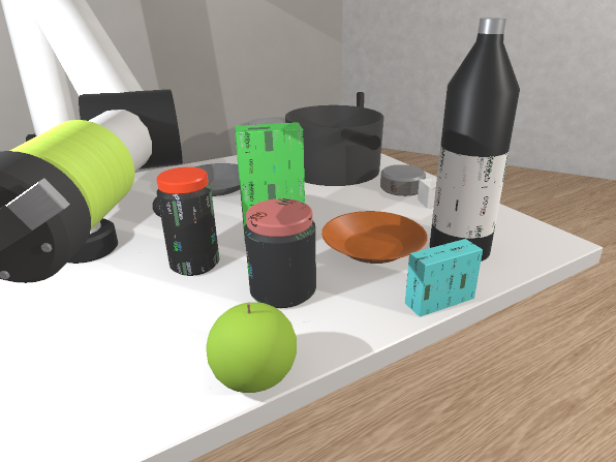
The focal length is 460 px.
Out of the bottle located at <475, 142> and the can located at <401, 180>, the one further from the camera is the can.
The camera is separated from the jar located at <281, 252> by 52 centimeters.
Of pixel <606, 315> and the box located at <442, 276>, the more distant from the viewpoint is pixel <606, 315>.
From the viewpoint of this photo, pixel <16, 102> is 86 centimeters away.
